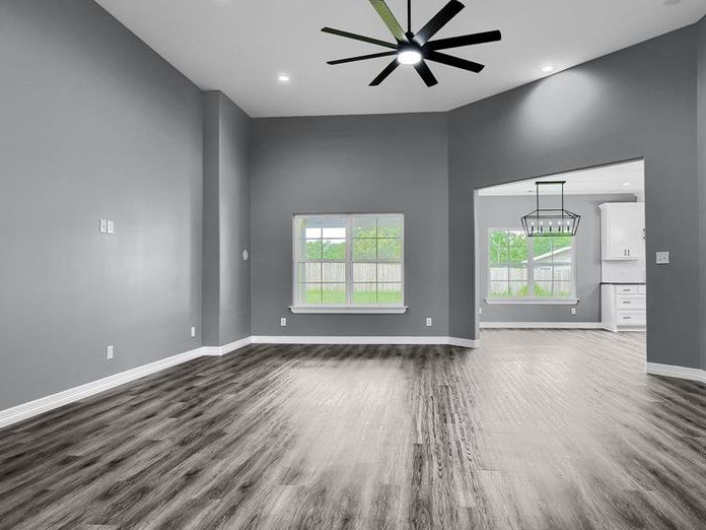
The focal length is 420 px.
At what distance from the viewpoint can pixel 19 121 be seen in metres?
3.17

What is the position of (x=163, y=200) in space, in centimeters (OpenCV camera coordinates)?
(-206, -71, 481)

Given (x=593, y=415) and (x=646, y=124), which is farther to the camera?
(x=646, y=124)

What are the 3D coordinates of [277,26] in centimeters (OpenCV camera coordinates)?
(-70, -227, 409)

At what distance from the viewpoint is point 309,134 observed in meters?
6.45

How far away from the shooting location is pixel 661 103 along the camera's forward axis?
4006 mm

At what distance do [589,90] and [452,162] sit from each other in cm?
201

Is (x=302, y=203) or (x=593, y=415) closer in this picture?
(x=593, y=415)

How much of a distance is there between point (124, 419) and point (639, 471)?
10.4 feet

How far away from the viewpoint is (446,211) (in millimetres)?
6109

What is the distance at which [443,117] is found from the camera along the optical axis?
6146 mm

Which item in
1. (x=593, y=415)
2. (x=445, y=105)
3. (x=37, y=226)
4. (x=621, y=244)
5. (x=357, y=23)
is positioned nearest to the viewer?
(x=593, y=415)

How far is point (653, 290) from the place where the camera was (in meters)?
4.02

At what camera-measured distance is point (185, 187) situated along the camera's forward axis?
5204mm

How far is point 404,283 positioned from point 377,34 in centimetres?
334

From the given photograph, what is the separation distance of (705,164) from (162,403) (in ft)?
17.1

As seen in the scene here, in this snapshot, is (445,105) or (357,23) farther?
(445,105)

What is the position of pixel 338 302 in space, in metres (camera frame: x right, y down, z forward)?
(-0.20, 0.58, 6.47)

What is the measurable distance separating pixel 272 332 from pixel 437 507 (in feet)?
16.3

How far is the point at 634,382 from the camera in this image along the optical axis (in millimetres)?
3686

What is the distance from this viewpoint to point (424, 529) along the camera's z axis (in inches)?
61.3

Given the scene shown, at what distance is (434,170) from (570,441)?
4.56 meters

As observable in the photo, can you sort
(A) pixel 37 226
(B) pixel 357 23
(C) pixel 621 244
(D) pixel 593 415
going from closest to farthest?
1. (D) pixel 593 415
2. (A) pixel 37 226
3. (B) pixel 357 23
4. (C) pixel 621 244
